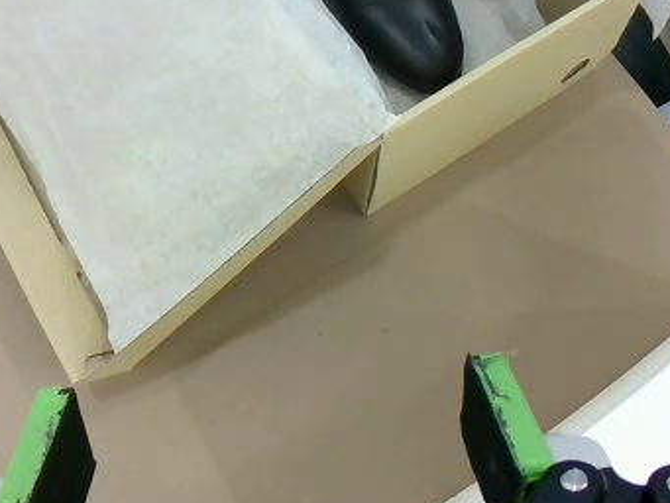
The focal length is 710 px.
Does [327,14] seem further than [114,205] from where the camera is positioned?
No

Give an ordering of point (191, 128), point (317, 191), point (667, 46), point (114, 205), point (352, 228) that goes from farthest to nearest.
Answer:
point (667, 46)
point (352, 228)
point (114, 205)
point (191, 128)
point (317, 191)

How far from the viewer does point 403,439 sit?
0.41 meters

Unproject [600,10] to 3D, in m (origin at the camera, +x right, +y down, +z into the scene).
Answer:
(0.155, -0.135, 0.376)

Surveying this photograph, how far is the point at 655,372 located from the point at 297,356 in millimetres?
208

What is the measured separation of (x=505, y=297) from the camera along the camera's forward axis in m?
0.44

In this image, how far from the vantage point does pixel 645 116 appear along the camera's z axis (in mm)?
475

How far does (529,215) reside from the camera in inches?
17.82

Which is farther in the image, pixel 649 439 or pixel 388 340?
pixel 388 340

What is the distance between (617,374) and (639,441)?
0.460 ft

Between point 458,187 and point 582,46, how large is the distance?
12.1cm

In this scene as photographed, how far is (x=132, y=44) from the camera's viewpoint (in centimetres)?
39.9

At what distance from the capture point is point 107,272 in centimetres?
41.9

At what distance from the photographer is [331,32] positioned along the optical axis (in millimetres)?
354

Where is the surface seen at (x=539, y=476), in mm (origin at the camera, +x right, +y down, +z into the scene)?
(31, 35, 103)

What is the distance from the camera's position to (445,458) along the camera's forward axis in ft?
1.34

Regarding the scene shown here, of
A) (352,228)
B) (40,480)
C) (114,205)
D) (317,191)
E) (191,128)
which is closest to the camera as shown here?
(40,480)

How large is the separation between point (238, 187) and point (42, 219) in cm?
16.0

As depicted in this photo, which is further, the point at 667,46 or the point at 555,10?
the point at 667,46

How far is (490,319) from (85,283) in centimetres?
25.6

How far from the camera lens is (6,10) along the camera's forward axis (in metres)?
0.45

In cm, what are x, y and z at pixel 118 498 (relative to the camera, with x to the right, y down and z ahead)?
(-12.7, 15.0, 39.7)

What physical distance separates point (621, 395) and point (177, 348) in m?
0.26
